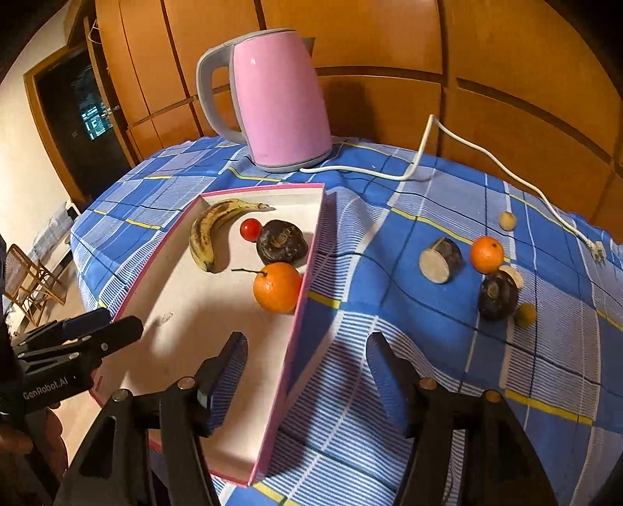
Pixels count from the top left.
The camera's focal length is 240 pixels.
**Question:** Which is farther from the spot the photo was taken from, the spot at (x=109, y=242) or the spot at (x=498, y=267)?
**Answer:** The spot at (x=109, y=242).

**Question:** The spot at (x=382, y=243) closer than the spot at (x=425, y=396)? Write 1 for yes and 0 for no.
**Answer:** 0

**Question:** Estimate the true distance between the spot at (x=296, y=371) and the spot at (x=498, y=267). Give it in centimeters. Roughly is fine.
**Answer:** Approx. 21 cm.

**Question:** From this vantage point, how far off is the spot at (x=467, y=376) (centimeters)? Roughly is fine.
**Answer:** Approx. 14 cm.

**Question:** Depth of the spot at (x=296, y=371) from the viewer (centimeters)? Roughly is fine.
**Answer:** Approx. 16 cm.

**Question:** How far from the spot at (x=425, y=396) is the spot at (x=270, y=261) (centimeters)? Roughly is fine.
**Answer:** Approx. 17 cm.

